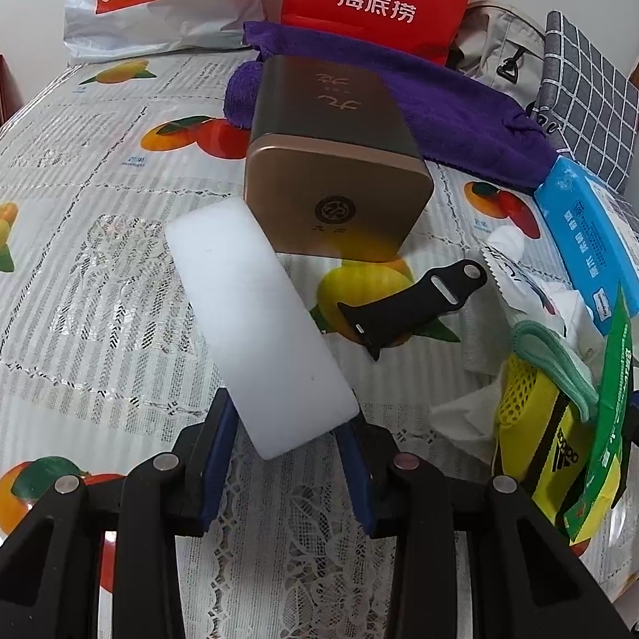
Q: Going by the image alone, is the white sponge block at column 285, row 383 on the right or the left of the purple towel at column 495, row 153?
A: Left
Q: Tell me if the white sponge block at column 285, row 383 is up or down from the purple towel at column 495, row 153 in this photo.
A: Down
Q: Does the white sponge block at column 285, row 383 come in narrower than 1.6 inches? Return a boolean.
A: True
